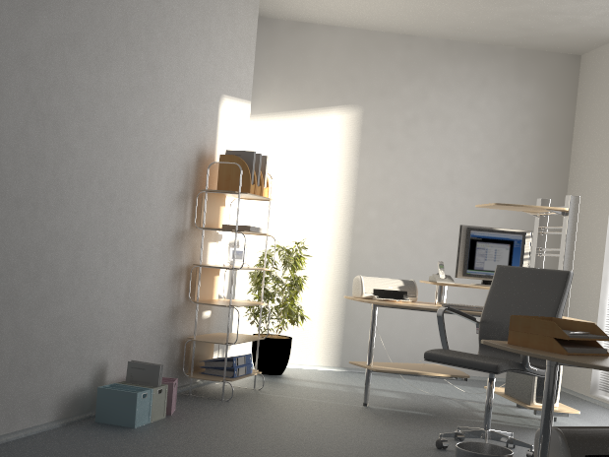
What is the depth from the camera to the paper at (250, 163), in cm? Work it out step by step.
Edge pixels: (227, 150), (255, 182)
Actual span across the line of sight ≈ 29.5 cm
Span in pixels = √((255 − 227)² + (182 − 150)²) = 43 px
Focal length ≈ 870 px
Depth = focal length × actual span ÷ span in pixels = 870 × 29.5 ÷ 43 = 596.9 cm
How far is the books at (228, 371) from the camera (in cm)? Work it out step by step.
Edge pixels: (200, 373), (252, 370)
Actual span across the line of sight ≈ 36.2 cm
Span in pixels = √((252 − 200)² + (373 − 370)²) = 52 px
Depth = focal length × actual span ÷ span in pixels = 870 × 36.2 ÷ 52 = 605.7 cm
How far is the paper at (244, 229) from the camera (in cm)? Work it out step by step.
Edge pixels: (221, 227), (261, 229)
Actual span across the line of sight ≈ 28.7 cm
Span in pixels = √((261 − 221)² + (229 − 227)²) = 40 px
Depth = focal length × actual span ÷ span in pixels = 870 × 28.7 ÷ 40 = 624.2 cm
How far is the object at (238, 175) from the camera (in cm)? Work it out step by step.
Edge pixels: (236, 154), (236, 192)
Actual span across the line of sight ≈ 25.9 cm
Span in pixels = 192 − 154 = 38 px
Depth = focal length × actual span ÷ span in pixels = 870 × 25.9 ÷ 38 = 593.0 cm
